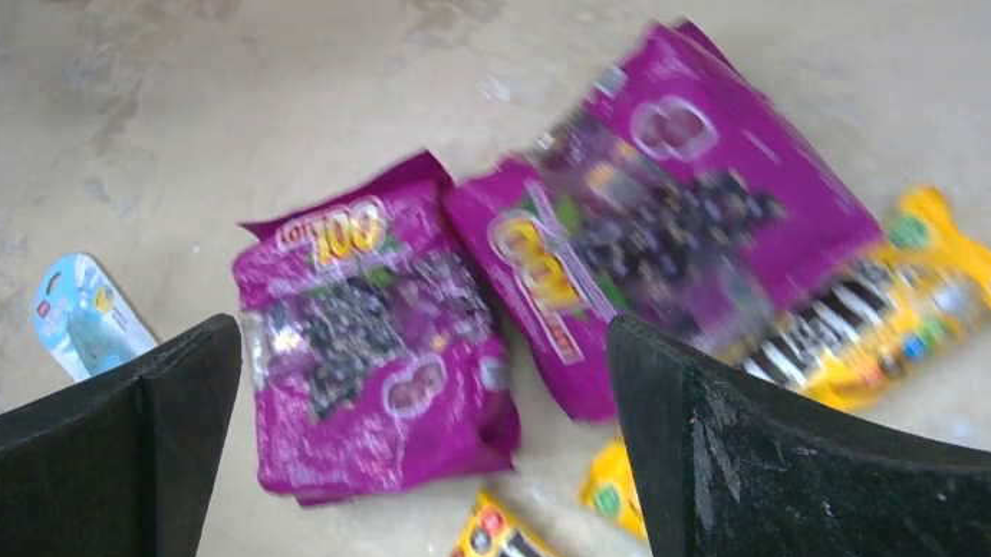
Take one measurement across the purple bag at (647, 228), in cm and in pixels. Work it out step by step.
Real size: about 14.0 cm
Edges: (523, 331), (782, 118)
Size in the image = sqrt((782 - 523)^2 + (331 - 118)^2) = 335 px
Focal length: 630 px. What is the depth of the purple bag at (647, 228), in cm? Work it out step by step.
Depth = focal length * real size / size in the image = 630 * 14.0 / 335 = 26.3 cm
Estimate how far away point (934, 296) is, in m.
0.26
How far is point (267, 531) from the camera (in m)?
0.39
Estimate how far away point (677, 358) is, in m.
0.11
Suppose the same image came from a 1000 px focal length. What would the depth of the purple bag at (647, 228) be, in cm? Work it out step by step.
Depth = focal length * real size / size in the image = 1000 * 14.0 / 335 = 41.8 cm
